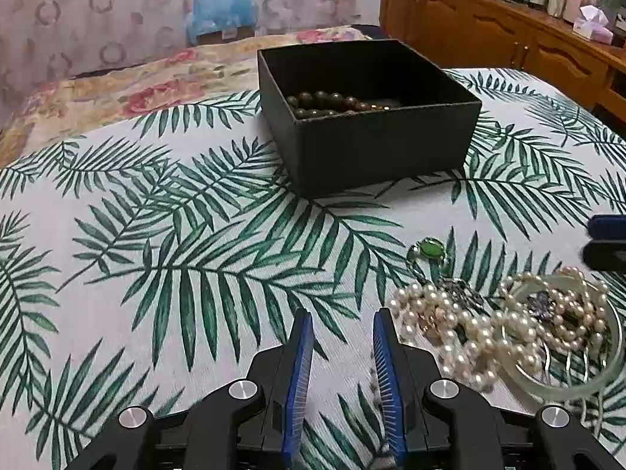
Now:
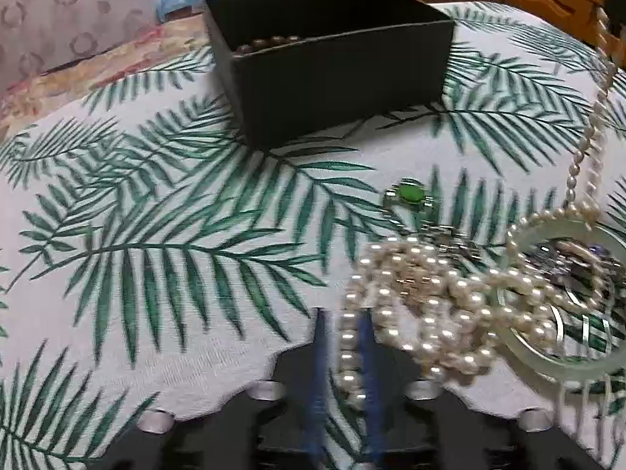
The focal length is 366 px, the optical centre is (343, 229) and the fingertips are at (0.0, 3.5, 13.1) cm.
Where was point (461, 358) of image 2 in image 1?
[471, 377]
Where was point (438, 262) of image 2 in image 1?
[452, 305]
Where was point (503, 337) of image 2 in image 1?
[503, 363]
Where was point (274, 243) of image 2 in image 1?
[317, 280]
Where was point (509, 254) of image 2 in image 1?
[508, 304]
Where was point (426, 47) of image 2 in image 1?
[457, 125]
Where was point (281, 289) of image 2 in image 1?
[323, 318]
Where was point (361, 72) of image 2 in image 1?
[400, 143]
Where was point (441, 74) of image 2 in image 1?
[464, 147]
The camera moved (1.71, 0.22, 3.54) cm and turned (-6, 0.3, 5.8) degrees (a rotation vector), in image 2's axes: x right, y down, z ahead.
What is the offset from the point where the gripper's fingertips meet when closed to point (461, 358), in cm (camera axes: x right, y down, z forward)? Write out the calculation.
Match in image 1: (471, 377)
Lens distortion: too large to triangulate
Estimated depth ≈ 11.6 cm
Right of the camera ≈ 4.0 cm
Down from the camera ≈ 4.4 cm
From the fingertips = (right, down, depth) - fingertips = (4.0, 4.4, 11.6) - (0.0, 3.5, 13.1) = (4.0, 0.9, -1.5) cm
If I closed now, would that point be between the fingertips? maybe
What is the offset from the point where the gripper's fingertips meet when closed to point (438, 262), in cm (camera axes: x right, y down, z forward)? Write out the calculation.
Match in image 1: (452, 305)
Lens distortion: too large to triangulate
Estimated depth ≈ 14.1 cm
Right of the camera = (x - centre x) · depth / focal length = (438 - 343) · 14.1 / 366 = 3.7 cm
Down from the camera = (y - centre y) · depth / focal length = (262 - 229) · 14.1 / 366 = 1.3 cm
From the fingertips = (right, down, depth) - fingertips = (3.7, 1.3, 14.1) - (0.0, 3.5, 13.1) = (3.7, -2.2, 1.0) cm
If I closed now, would that point be between the fingertips? no
